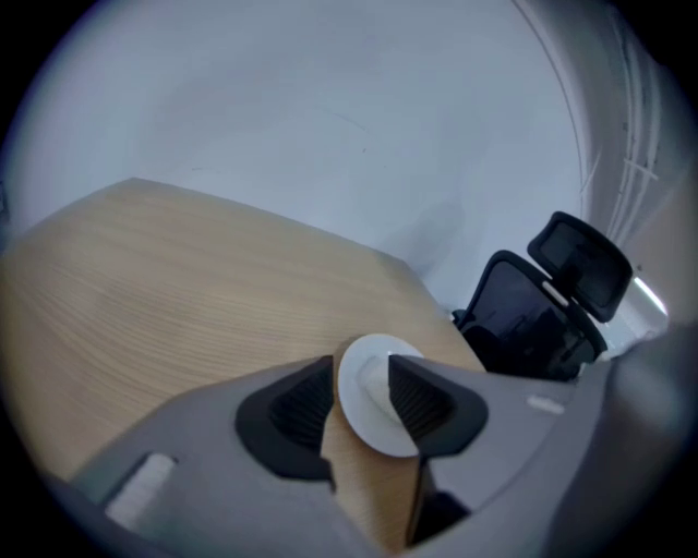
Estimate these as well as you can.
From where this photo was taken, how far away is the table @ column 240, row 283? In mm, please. 192mm.
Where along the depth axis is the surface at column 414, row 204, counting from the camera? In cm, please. 46.5cm.
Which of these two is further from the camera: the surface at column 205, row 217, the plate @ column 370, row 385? The surface at column 205, row 217.
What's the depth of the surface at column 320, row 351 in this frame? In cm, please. 17.6cm.
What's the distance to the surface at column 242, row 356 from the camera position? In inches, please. 5.1in.
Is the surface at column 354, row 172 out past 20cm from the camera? Yes.
